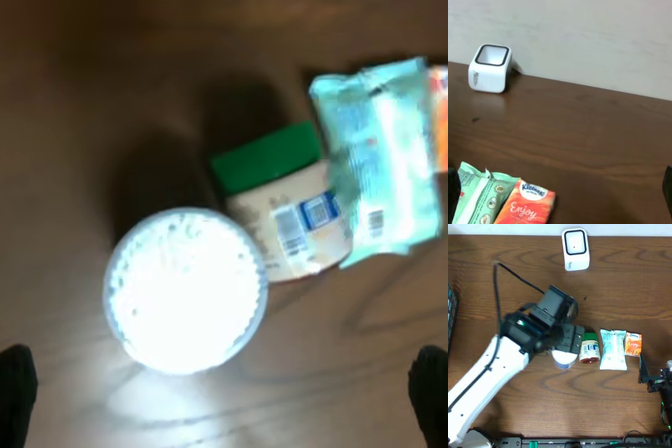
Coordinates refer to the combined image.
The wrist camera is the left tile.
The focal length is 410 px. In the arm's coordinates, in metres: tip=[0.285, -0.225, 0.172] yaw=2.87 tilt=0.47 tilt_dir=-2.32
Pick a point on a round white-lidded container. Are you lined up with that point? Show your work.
Round white-lidded container: pixel (187, 290)
Spot straight below the gripper: (171, 289)
Error right in the image ≈ 0.007 m
Error up in the image ≈ 0.000 m
Image right, in the arm's axes = (cos(yaw), sin(yaw)) = (cos(2.87), sin(2.87)) = (-0.963, 0.268)
Image up, in the arm's axes = (-sin(yaw), cos(yaw)) = (-0.268, -0.963)
Move = error right * image right + error up * image up = 0.007 * (-0.963, 0.268) + 0.000 * (-0.268, -0.963) = (-0.007, 0.002) m
Goal = tip + move = (0.285, -0.225) + (-0.007, 0.002) = (0.278, -0.223) m
Length of the move = sqrt((-0.007)^2 + 0.002^2) = 0.007 m
Lined up (within 0.02 m)? 0.007 < 0.02, so yes
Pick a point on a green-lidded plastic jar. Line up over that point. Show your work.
Green-lidded plastic jar: pixel (286, 204)
Spot straight below the gripper: (171, 289)
Error right in the image ≈ 0.065 m
Error up in the image ≈ 0.040 m
Image right, in the arm's axes = (cos(yaw), sin(yaw)) = (cos(2.87), sin(2.87)) = (-0.963, 0.268)
Image up, in the arm's axes = (-sin(yaw), cos(yaw)) = (-0.268, -0.963)
Move = error right * image right + error up * image up = 0.065 * (-0.963, 0.268) + 0.040 * (-0.268, -0.963) = (-0.073, -0.021) m
Goal = tip + move = (0.285, -0.225) + (-0.073, -0.021) = (0.212, -0.246) m
Length of the move = sqrt((-0.073)^2 + (-0.021)^2) = 0.076 m
Lined up before moving (within 0.02 m)? 0.076 >= 0.02, so no
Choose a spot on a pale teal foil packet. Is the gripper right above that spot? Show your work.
Pale teal foil packet: pixel (376, 157)
Spot straight below the gripper: (171, 289)
Error right in the image ≈ 0.143 m
Error up in the image ≈ 0.073 m
Image right, in the arm's axes = (cos(yaw), sin(yaw)) = (cos(2.87), sin(2.87)) = (-0.963, 0.268)
Image up, in the arm's axes = (-sin(yaw), cos(yaw)) = (-0.268, -0.963)
Move = error right * image right + error up * image up = 0.143 * (-0.963, 0.268) + 0.073 * (-0.268, -0.963) = (-0.157, -0.032) m
Goal = tip + move = (0.285, -0.225) + (-0.157, -0.032) = (0.128, -0.257) m
Length of the move = sqrt((-0.157)^2 + (-0.032)^2) = 0.160 m
Lined up (within 0.02 m)? 0.160 >= 0.02, so no
